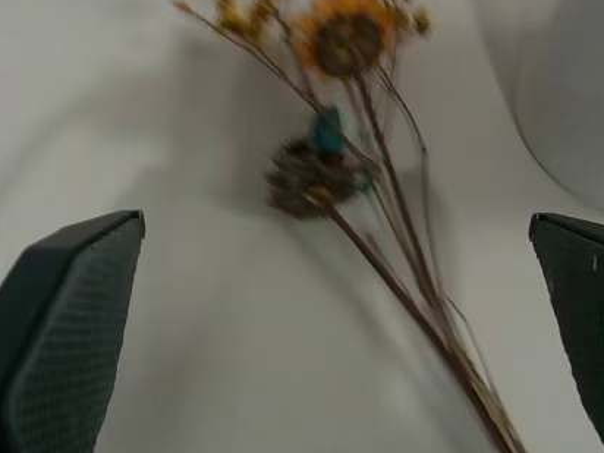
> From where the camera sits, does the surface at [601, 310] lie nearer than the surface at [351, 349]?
yes
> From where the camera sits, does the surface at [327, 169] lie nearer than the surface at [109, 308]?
no
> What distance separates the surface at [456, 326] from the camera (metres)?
0.174 m
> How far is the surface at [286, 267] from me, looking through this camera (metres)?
0.183 m
